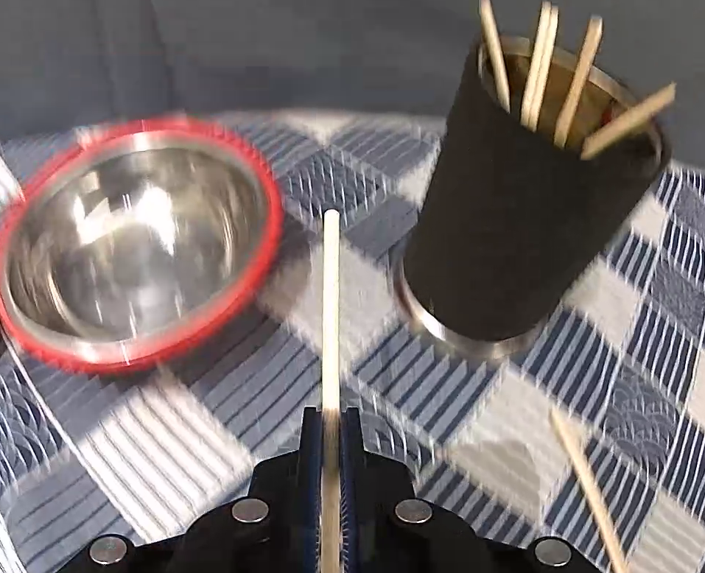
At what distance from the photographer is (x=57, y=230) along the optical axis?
0.816 ft

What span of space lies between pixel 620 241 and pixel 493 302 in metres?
0.220

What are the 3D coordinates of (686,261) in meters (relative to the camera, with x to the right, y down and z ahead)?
(0.340, -0.031, 0.370)

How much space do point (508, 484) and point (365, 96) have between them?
32.7cm

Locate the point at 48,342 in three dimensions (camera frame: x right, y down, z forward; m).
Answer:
(-0.151, 0.026, 0.188)

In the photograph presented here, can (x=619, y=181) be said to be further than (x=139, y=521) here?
No

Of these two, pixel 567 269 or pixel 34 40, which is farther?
pixel 34 40

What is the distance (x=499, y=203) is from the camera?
191 mm

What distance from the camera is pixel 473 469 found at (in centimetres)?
24.1

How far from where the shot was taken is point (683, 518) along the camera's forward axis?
0.229 m

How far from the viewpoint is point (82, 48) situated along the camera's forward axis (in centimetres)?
29.0

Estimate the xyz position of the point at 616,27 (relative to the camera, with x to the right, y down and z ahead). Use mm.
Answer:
(239, -234, 308)

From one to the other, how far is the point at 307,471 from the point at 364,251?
9.37 inches

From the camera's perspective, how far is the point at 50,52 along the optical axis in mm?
285

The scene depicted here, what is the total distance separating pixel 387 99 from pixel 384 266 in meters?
0.169

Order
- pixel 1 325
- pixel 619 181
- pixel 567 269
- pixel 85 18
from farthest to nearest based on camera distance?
1. pixel 85 18
2. pixel 1 325
3. pixel 567 269
4. pixel 619 181

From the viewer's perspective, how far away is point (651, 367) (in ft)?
0.971

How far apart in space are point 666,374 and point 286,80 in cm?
39.5

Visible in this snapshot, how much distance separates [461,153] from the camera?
0.647 feet

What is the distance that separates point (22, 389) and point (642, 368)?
43.5cm

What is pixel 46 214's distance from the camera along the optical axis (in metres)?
0.243

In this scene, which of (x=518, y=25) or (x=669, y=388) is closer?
(x=669, y=388)

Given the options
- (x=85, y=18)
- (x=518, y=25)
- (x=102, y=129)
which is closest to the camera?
(x=85, y=18)
